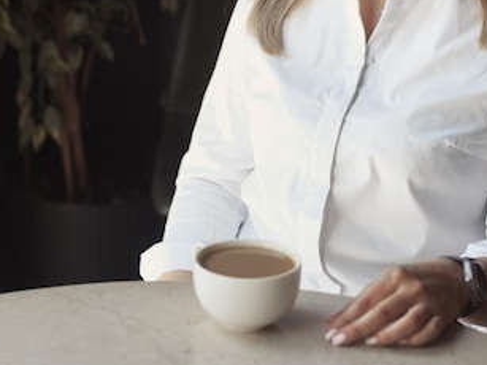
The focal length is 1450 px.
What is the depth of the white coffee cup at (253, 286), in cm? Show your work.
Edge pixels: (192, 283), (300, 283)
True span ≈ 9.9 cm
Apparent span = 300 − 192 = 108 px
Distance from the camera = focal length × true span ÷ apparent span = 1450 × 9.9 ÷ 108 = 132.9 cm
